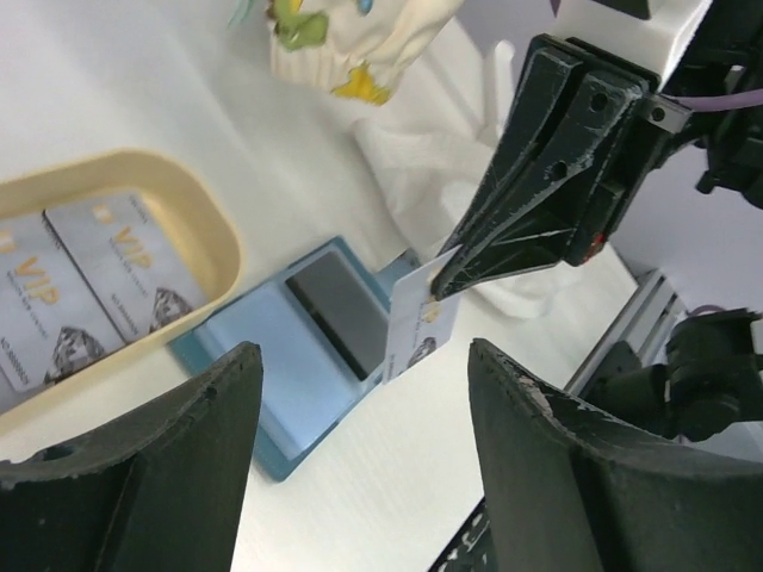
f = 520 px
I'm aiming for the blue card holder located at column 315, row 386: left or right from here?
left
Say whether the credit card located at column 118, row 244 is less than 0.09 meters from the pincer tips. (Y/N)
N
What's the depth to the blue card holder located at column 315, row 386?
0.324 meters
